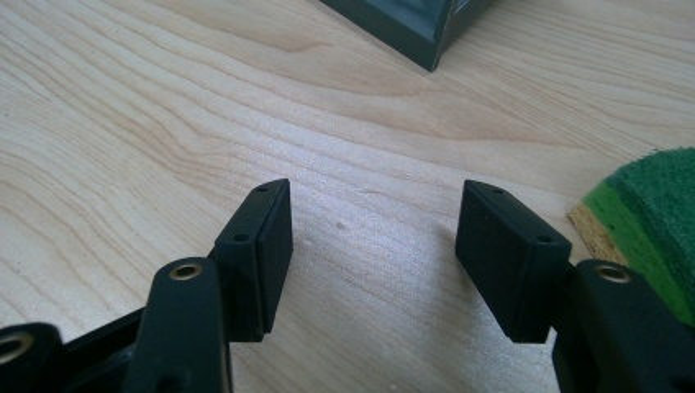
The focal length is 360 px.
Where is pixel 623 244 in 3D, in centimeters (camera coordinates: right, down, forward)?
(7.4, 1.3, 9.5)

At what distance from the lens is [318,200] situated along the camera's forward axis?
116 millimetres

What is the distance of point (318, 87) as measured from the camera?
5.57 inches

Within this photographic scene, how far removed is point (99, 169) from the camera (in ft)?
0.403

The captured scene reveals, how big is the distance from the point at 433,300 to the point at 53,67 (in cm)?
17.6

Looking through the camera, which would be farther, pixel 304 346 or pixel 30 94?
pixel 30 94

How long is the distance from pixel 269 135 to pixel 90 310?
0.076m

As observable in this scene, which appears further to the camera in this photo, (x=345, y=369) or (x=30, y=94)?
(x=30, y=94)

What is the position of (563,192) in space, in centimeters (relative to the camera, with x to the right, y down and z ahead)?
(7.2, -0.1, 11.8)

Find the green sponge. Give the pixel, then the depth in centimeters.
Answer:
(656,205), 8.6 centimeters

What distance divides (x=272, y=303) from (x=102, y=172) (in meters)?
0.089

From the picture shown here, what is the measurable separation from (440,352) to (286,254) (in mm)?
48

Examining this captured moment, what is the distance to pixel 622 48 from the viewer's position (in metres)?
0.154

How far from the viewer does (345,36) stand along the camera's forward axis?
6.19 inches

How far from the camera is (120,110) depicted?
5.36 inches

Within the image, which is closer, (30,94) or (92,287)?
(92,287)

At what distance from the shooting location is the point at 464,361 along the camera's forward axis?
93 millimetres

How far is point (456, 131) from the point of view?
0.130 meters
